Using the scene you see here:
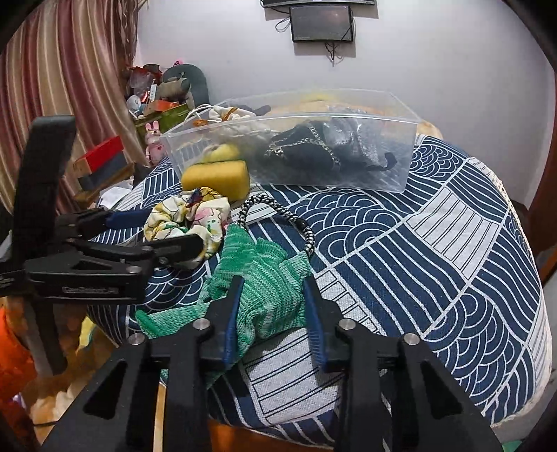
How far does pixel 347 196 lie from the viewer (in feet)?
0.598

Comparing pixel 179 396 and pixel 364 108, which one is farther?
pixel 364 108

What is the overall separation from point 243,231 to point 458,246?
0.535 ft

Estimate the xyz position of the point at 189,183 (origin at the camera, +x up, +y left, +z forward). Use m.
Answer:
(0.041, 0.084, 0.191)

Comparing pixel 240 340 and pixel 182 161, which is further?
pixel 182 161

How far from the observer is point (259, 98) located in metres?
0.293

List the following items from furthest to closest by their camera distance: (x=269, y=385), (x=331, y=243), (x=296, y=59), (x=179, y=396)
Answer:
(x=296, y=59), (x=331, y=243), (x=269, y=385), (x=179, y=396)

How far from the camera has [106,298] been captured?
3.35 inches

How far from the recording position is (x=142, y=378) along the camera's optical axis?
0.046m

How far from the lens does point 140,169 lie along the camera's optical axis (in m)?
0.671

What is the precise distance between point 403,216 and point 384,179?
1.51 inches

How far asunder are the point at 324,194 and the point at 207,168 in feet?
0.362

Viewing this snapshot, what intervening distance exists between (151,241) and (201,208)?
2.32 inches

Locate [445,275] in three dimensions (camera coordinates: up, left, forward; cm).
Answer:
(-3.2, -11.3, 11.1)

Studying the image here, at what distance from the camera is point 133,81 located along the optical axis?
1294mm

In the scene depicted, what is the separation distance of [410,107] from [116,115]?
218.8 centimetres

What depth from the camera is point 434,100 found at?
3.326 ft

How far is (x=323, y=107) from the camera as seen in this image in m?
0.278

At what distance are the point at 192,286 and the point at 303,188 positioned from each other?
0.131 meters

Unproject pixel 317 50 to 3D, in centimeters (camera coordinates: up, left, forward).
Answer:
(118.0, -27.2, 108.9)

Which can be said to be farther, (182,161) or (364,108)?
(364,108)

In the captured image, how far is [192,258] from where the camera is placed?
0.147 metres

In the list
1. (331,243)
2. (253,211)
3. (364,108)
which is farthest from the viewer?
(364,108)
